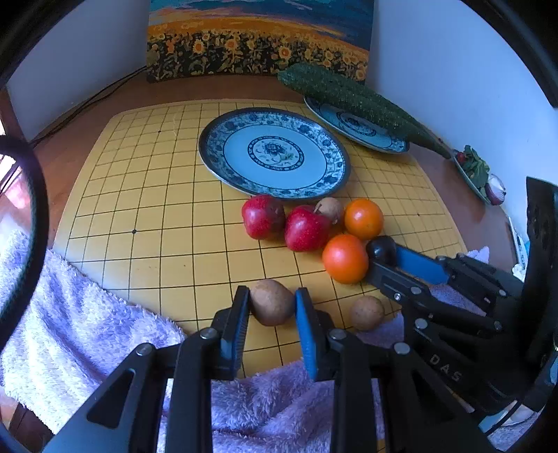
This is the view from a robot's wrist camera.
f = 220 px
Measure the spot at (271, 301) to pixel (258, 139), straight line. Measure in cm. 17 cm
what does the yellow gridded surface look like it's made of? bamboo or wood slats
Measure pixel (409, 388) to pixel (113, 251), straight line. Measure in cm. 18 cm
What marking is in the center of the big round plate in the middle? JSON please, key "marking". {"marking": "dark blue floral medallion"}
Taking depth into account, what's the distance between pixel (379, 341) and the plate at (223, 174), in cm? 17 cm
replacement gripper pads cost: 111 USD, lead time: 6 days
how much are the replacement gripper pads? 111 USD
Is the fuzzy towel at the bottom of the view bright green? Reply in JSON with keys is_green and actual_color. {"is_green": false, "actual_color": "light purple"}
